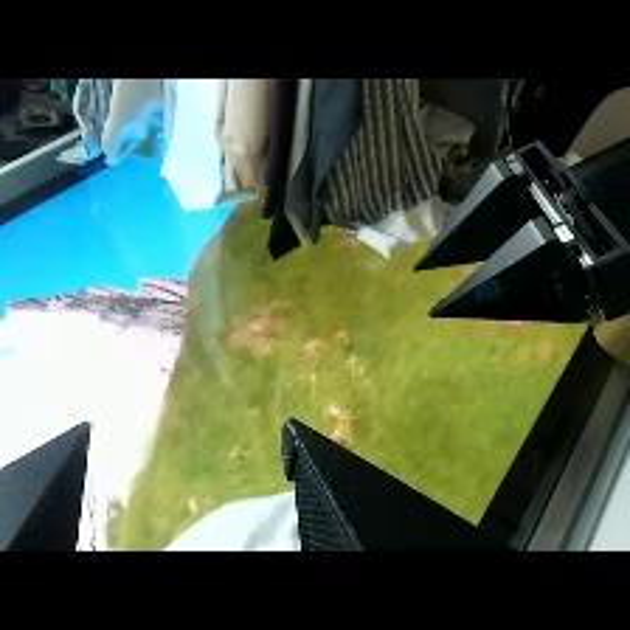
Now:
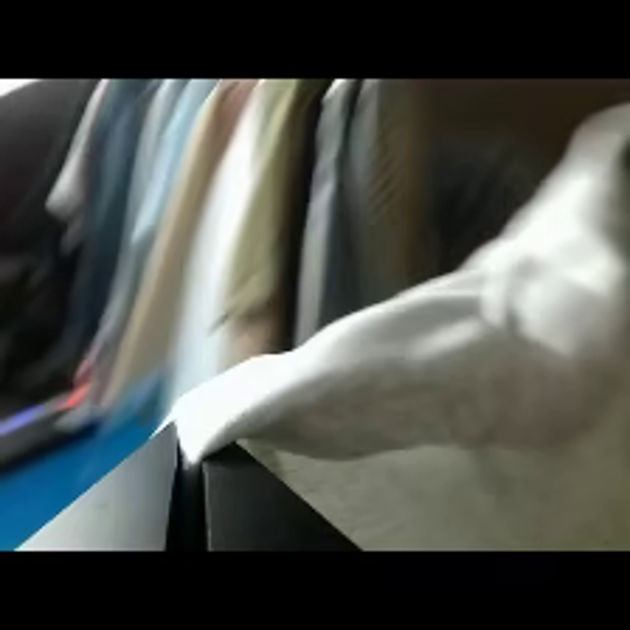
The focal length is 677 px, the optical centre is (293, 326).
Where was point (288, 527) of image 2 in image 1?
on the gripper
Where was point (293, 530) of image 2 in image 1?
on the gripper
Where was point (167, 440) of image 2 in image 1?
on the gripper
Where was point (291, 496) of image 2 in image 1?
on the gripper
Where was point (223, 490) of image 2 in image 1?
on the gripper
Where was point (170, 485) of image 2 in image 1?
on the gripper
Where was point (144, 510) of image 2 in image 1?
on the gripper
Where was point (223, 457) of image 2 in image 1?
on the gripper
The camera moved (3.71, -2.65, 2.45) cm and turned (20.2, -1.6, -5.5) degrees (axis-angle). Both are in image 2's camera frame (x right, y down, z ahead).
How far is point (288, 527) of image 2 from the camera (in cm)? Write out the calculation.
In image 1: it moves with the camera, so can't triangulate
Estimated depth ≈ 10.7 cm
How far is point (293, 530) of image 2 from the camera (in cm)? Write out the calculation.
In image 1: it moves with the camera, so can't triangulate
Estimated depth ≈ 10.6 cm
